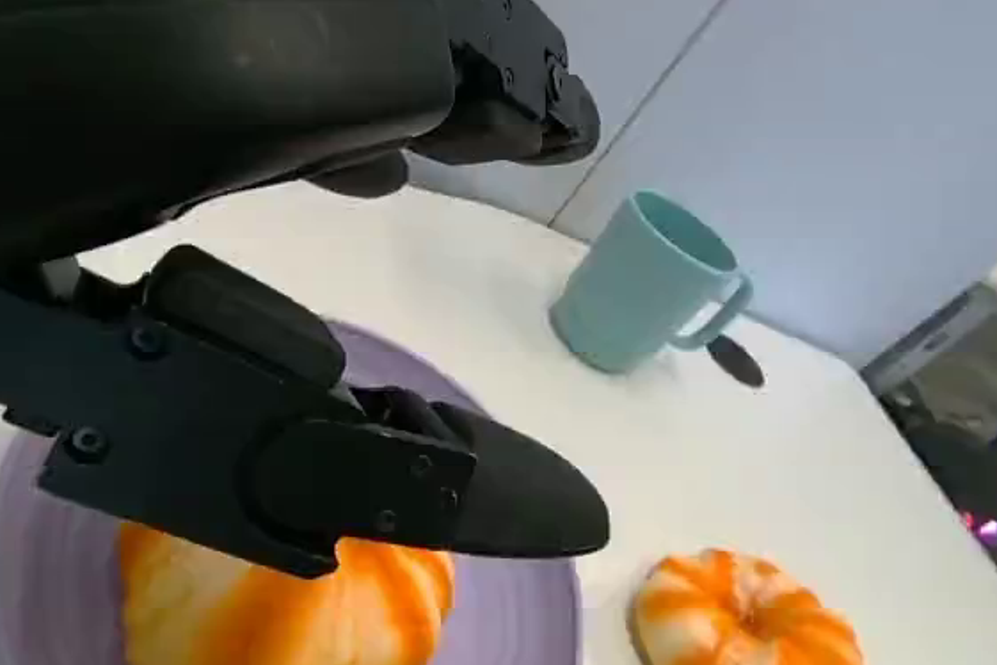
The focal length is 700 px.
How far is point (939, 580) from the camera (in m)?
0.466
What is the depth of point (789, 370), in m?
0.605
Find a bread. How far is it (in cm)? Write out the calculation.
Position in the image: (287, 624)
Edges: (122, 619), (437, 642)
Span in the image = √((437 − 122)² + (642 − 619)²) = 316 px
Actual span ≈ 8.8 cm
Depth = focal length × actual span ÷ span in the image = 700 × 8.8 ÷ 316 = 19.5 cm
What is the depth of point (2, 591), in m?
0.174
